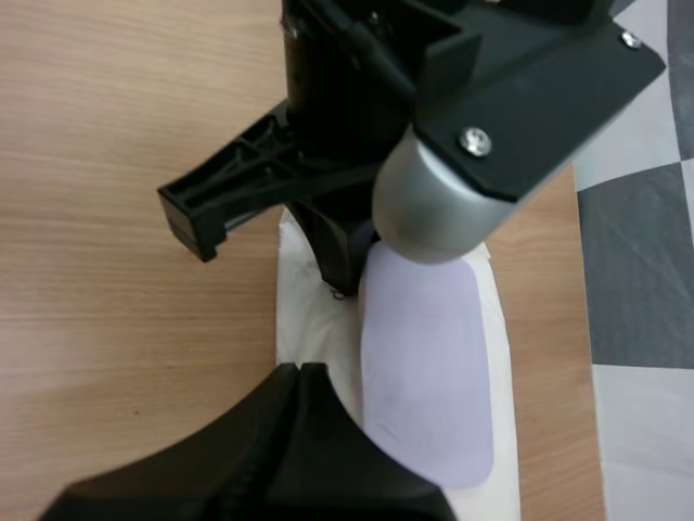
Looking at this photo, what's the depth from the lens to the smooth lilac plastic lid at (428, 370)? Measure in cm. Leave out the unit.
19.1
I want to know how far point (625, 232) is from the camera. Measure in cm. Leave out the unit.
34.6
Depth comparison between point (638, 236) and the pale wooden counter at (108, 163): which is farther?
point (638, 236)
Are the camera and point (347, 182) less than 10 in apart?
yes
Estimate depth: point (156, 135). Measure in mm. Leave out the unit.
222
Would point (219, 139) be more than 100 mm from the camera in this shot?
yes
